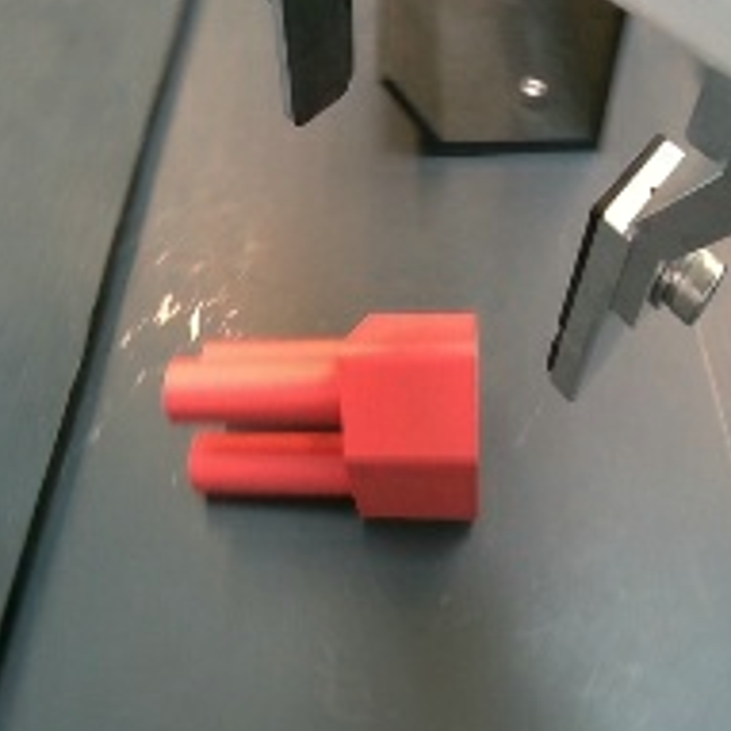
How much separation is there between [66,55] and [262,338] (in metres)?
0.143

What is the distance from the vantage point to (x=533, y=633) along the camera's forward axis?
0.192 metres

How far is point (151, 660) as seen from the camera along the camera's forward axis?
0.657 ft

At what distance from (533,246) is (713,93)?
174 mm

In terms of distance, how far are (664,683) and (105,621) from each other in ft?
0.593

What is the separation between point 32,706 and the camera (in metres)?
0.198

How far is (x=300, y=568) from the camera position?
0.685ft

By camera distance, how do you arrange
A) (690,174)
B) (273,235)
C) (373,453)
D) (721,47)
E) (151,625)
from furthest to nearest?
(273,235) > (151,625) > (373,453) > (690,174) > (721,47)

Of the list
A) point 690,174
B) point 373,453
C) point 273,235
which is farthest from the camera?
point 273,235

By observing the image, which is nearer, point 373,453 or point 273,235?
point 373,453

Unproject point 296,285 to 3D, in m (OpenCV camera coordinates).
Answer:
(-0.030, -0.026, 0.262)

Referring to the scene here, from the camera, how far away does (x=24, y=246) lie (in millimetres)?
241

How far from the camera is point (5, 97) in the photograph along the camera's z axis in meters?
0.255

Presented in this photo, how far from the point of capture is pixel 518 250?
0.259m

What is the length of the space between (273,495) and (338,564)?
32 mm

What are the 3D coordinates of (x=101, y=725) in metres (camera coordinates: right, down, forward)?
(-0.082, 0.084, 0.193)

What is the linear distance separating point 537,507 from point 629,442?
41 millimetres

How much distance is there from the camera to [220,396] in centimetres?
19.3

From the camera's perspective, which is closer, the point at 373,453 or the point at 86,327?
the point at 373,453

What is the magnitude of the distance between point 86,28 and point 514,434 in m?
0.251

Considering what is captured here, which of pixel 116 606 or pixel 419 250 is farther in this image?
pixel 419 250

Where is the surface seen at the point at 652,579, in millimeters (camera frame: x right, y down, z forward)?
(95, 53, 195)

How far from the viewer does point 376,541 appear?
8.27 inches
